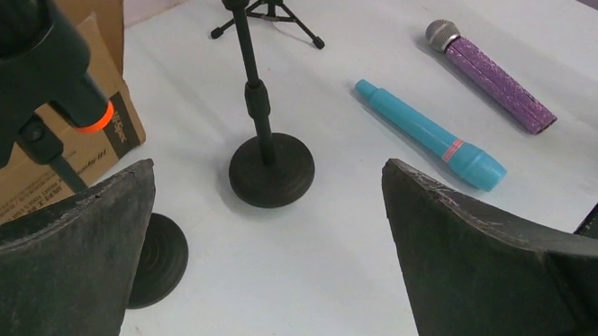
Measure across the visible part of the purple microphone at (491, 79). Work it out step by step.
Physical size ≈ 23.5 cm
Edges: (430, 24), (545, 128)
Apparent size = √((545 - 430)² + (128 - 24)²) = 155 px
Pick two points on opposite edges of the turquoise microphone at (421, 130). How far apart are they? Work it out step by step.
Physical size ≈ 23.1 cm
Edges: (356, 87), (499, 182)
Apparent size = √((499 - 356)² + (182 - 87)²) = 172 px
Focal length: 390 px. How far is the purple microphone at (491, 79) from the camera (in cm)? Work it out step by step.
Distance from the camera = focal length × physical size / apparent size = 390 × 23.5 / 155 = 59.1 cm
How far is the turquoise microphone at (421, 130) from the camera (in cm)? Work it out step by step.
Distance from the camera = focal length × physical size / apparent size = 390 × 23.1 / 172 = 52.4 cm
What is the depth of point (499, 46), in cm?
67.0
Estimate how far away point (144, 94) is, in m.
0.614
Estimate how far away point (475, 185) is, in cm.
49.4
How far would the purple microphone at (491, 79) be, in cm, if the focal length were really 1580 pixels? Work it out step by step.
Distance from the camera = focal length × physical size / apparent size = 1580 × 23.5 / 155 = 239.5 cm
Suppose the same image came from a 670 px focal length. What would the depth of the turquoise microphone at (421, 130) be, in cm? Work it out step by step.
Distance from the camera = focal length × physical size / apparent size = 670 × 23.1 / 172 = 90.0 cm
